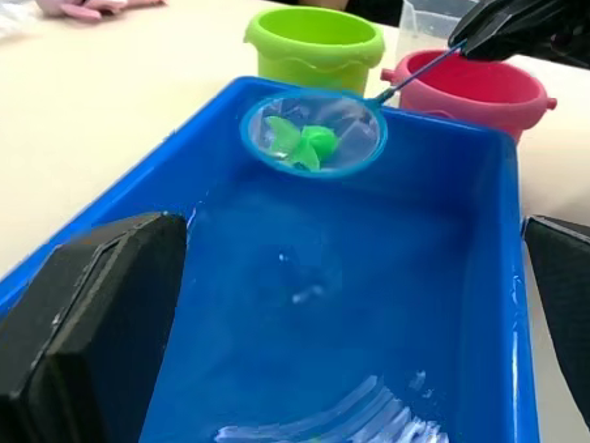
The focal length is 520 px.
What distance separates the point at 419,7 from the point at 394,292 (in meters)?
0.333

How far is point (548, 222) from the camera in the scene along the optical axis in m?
0.090

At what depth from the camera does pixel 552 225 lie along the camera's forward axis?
3.51 inches

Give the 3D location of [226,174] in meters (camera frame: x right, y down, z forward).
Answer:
(-0.048, -0.033, 0.362)

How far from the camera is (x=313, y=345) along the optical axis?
26.6cm

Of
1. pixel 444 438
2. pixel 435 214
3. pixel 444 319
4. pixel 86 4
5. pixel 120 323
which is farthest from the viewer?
pixel 86 4

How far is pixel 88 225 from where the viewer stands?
234mm

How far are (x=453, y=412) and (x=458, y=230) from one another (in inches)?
5.59

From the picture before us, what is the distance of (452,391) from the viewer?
0.242 m

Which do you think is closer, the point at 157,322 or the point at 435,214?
the point at 157,322

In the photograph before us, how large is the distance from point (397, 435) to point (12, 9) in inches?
27.06

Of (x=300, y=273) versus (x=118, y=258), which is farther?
(x=300, y=273)

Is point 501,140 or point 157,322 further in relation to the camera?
point 501,140

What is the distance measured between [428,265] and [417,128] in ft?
0.289

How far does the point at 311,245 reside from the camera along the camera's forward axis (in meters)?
0.327

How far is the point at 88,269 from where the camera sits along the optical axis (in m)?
0.071

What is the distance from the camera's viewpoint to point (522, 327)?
196 mm

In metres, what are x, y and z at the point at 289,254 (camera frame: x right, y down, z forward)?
(-0.004, 0.020, 0.319)

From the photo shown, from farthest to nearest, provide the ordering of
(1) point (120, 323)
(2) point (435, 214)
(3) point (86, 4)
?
1. (3) point (86, 4)
2. (2) point (435, 214)
3. (1) point (120, 323)

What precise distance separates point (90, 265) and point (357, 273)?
0.812ft

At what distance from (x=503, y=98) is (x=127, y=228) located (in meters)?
0.388

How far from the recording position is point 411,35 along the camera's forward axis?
0.471 m

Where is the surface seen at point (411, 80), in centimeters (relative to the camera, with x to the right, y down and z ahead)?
(8.0, -9.7, 34.1)
